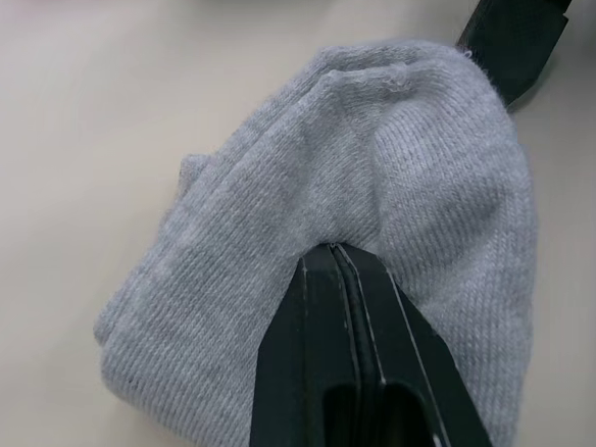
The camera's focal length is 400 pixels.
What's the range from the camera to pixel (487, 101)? Approximately 8.8 cm
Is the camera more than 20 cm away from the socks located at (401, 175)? No
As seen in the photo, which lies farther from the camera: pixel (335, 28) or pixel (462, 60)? Pixel (335, 28)
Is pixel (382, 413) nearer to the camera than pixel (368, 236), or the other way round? Pixel (382, 413)
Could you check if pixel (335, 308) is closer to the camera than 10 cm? Yes
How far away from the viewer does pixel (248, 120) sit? Approximately 10.0 cm
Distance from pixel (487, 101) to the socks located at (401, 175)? Approximately 2.5 cm
